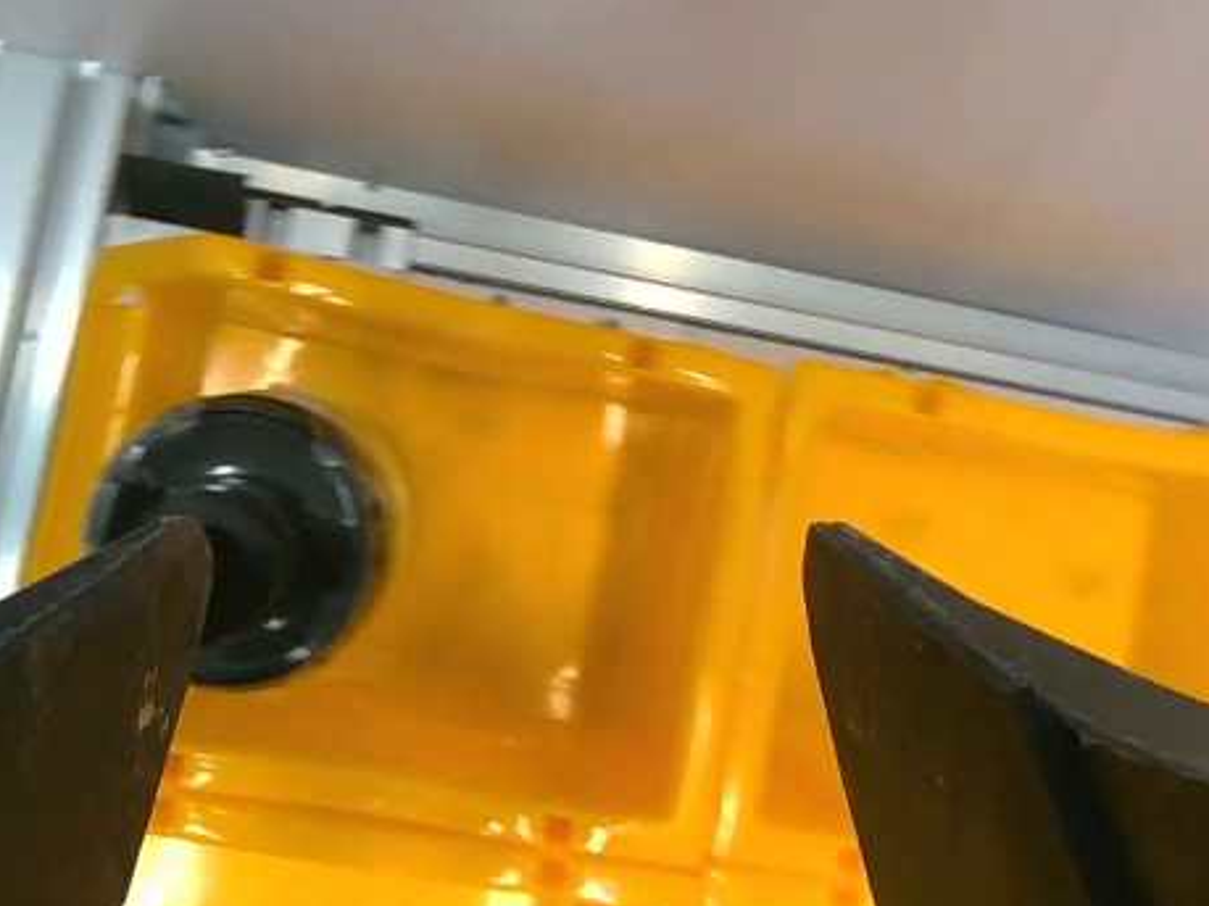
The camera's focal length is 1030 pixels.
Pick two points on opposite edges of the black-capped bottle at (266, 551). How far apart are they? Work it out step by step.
Real size ≈ 5.5 cm
Endpoints: (158, 418), (339, 641)
Size in pixels = sqrt((339 - 158)^2 + (641 - 418)^2) = 287 px
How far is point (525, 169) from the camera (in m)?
0.31
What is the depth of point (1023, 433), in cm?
25.4
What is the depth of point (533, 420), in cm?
31.3
